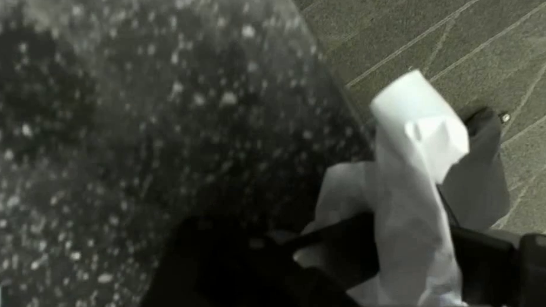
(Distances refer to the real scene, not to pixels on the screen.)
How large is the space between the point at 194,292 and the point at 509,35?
113.4 cm

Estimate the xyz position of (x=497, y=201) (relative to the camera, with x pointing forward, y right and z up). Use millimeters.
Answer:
(1125, 602, -129)

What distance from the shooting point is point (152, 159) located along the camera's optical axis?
5.24 inches

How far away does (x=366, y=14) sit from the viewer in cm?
95.9

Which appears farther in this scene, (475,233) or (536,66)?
(536,66)

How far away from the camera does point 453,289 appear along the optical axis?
10.4cm

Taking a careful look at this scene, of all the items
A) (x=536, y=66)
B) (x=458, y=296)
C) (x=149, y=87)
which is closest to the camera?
(x=458, y=296)

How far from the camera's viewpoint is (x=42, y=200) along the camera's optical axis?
0.436 ft

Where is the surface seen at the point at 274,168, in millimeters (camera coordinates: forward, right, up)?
(139, 1, -5)

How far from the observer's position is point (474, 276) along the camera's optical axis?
0.314 feet

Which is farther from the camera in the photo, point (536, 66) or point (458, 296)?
point (536, 66)

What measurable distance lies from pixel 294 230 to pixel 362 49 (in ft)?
2.951

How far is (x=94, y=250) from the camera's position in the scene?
0.461 feet

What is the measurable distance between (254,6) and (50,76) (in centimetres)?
5.9

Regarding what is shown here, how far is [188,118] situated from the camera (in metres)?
0.130

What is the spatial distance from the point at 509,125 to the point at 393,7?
1.473 feet

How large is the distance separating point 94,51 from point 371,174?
0.284 feet

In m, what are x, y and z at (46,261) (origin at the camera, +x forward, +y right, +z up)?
(0.140, -0.071, -0.034)

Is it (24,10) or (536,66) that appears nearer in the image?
(24,10)

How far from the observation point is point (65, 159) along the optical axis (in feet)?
0.426

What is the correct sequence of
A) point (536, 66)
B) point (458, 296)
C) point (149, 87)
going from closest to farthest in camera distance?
point (458, 296) < point (149, 87) < point (536, 66)

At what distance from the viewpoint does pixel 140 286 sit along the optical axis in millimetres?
147

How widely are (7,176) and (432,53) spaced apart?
1.021 meters
